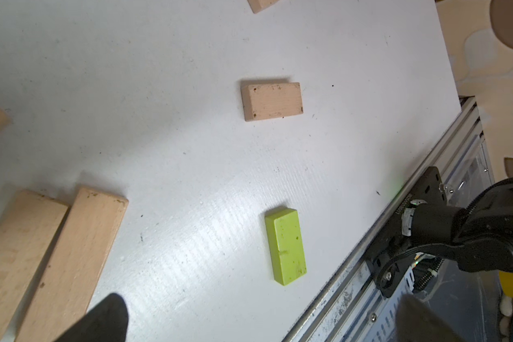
### How far left/right must the TCP travel to sit in line with the lime green block @ 286,245? Use m.
0.023 metres right.

### Estimate how much forward motion is left before the fingertips come level with the lime green block @ 286,245. Use m.
Around 0.124 metres.

